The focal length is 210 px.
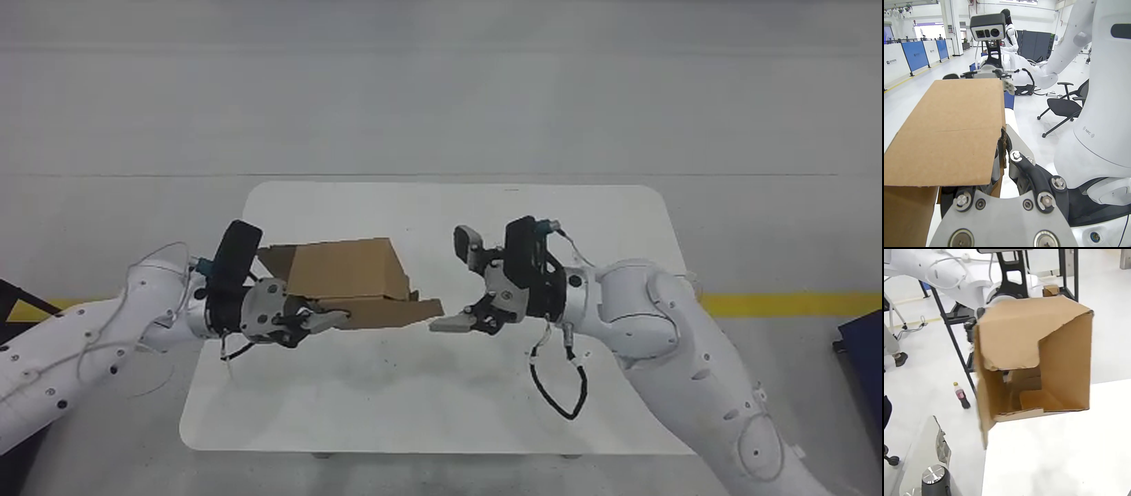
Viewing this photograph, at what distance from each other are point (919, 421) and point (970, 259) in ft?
5.41

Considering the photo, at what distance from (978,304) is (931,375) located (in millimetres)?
2075

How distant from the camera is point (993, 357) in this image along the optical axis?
15.5cm

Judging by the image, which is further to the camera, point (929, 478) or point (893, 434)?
point (893, 434)

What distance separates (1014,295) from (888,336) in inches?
100.78

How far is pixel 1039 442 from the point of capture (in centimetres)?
51.3

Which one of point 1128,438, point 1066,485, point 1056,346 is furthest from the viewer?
point 1128,438

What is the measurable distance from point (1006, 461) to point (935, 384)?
6.047 feet

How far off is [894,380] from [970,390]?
92.9 centimetres

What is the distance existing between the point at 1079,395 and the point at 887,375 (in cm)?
275.0

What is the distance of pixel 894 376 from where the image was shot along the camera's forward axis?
2522mm

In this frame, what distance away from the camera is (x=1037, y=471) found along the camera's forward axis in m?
0.45

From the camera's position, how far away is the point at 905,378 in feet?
7.94

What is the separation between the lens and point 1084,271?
4.29 m

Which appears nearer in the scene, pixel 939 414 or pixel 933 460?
pixel 933 460

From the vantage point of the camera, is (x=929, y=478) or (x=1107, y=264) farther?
(x=1107, y=264)

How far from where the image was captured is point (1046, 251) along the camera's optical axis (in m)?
3.56

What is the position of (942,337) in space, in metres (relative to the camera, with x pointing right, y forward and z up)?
(-0.887, 3.144, 0.416)

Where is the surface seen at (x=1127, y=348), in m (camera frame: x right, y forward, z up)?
(1.126, 1.988, 0.237)

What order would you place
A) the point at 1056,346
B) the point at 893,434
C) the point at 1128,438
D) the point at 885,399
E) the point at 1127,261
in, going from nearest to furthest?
1. the point at 1056,346
2. the point at 1128,438
3. the point at 885,399
4. the point at 893,434
5. the point at 1127,261

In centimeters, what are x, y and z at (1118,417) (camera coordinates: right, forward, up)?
(27.5, 51.1, -12.1)

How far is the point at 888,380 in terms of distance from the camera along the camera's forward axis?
97.82 inches

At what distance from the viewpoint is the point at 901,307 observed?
430.7cm
